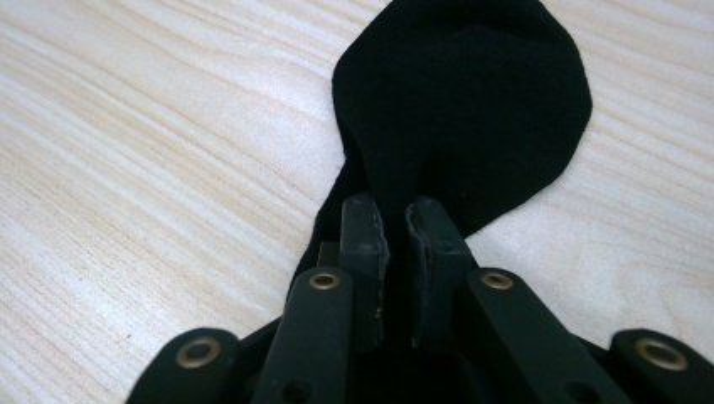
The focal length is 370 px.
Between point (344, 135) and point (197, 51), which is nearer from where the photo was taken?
point (344, 135)

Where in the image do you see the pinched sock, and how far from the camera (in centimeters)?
(458,101), 11.4 centimeters

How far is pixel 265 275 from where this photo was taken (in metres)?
0.114

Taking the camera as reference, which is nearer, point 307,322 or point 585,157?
point 307,322

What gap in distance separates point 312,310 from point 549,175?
0.259ft

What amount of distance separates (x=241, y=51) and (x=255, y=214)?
69 mm

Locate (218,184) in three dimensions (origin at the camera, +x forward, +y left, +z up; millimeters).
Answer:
(125, 47, 6)

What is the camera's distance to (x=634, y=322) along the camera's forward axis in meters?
0.105

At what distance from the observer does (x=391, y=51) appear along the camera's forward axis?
12.3 centimetres

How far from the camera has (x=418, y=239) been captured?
0.260ft

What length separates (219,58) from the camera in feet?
0.470

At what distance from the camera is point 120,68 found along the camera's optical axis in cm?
14.4

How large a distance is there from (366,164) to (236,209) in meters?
0.050

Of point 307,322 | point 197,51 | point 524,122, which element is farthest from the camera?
point 197,51

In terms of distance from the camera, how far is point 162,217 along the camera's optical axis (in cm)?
12.2

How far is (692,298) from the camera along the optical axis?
10.6 centimetres

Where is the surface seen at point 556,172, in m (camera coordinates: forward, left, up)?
(0.110, -0.060, 0.009)

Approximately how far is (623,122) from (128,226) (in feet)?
0.568
